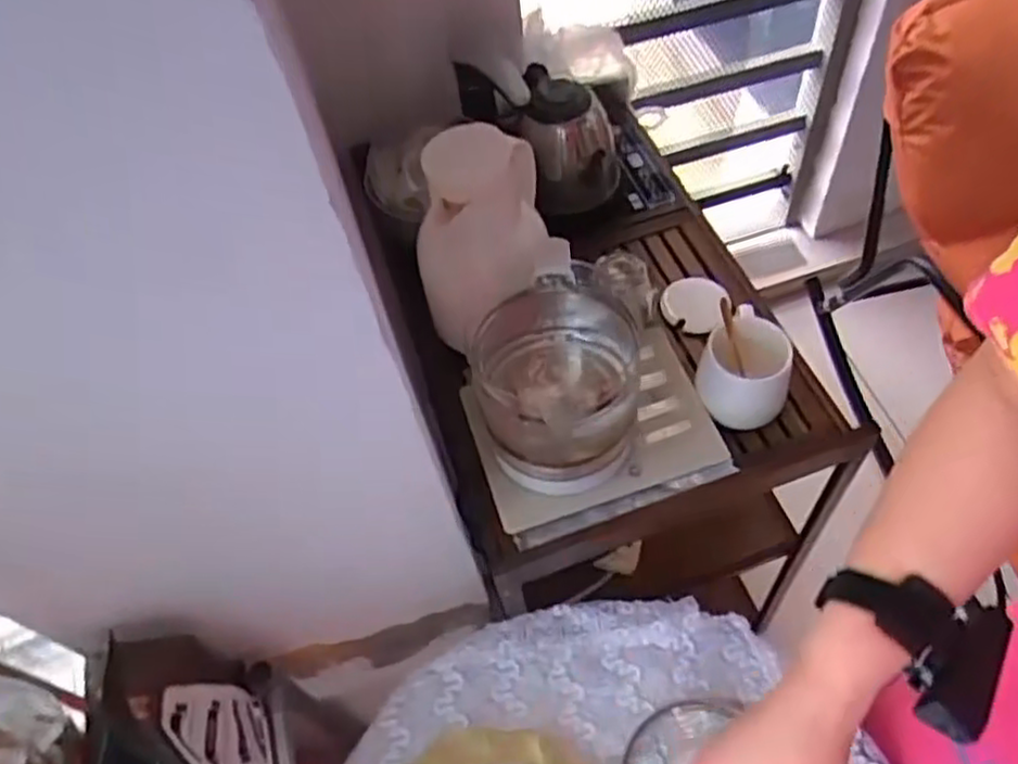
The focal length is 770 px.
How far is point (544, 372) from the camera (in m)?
0.653
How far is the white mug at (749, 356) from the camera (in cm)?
79.9
